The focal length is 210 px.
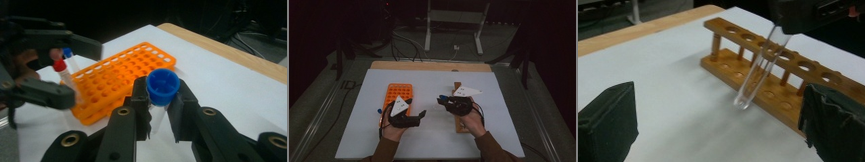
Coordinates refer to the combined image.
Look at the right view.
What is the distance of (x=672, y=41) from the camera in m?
0.45

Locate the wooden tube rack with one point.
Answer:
(844,87)

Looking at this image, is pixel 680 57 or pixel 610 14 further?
pixel 610 14

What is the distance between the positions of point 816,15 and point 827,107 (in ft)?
0.25

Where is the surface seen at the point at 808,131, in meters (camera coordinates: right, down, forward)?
(0.035, 0.021, 0.092)

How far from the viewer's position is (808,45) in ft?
1.63

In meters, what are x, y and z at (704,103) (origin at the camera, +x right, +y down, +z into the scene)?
(-0.026, 0.033, 0.320)

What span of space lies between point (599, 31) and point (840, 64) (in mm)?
1759

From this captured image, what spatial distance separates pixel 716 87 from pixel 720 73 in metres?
0.03

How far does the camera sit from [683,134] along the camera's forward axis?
269mm

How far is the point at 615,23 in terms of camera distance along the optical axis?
1802 millimetres

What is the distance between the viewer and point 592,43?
44.4 cm

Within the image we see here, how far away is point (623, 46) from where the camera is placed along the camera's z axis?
0.41m

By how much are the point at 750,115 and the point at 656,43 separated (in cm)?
24.7

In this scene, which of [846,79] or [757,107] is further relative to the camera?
[757,107]

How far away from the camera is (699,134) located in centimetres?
27.3

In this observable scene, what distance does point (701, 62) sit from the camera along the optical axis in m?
0.39

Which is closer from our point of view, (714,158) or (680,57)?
(714,158)
